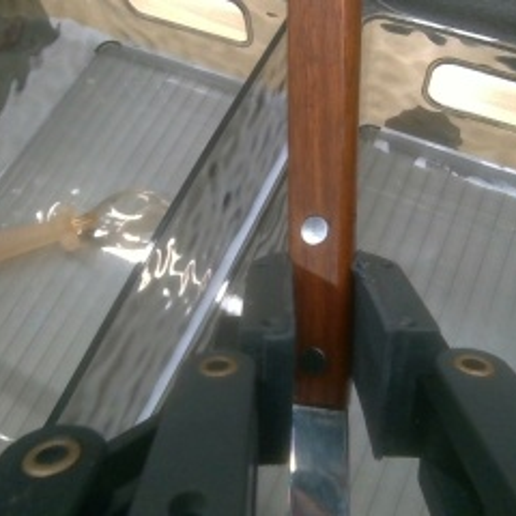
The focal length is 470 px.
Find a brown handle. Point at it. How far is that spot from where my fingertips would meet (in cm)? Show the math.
Where the fingertips would meet: pixel (315, 285), depth ≈ 11.2 cm
Brown handle: pixel (321, 351), depth ≈ 8.7 cm
Ahead = object depth - fingertip depth = 8.7 - 11.2 = -2.5 cm
Right of the fingertips ≈ -0.1 cm
Down from the fingertips ≈ 1.1 cm
Total distance = √(ahead² + right² + down²) = √((-2.5)² + (-0.1)² + 1.1²) = 2.7 cm
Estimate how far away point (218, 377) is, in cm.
6.7
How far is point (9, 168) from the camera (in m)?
0.285
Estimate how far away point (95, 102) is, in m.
0.299
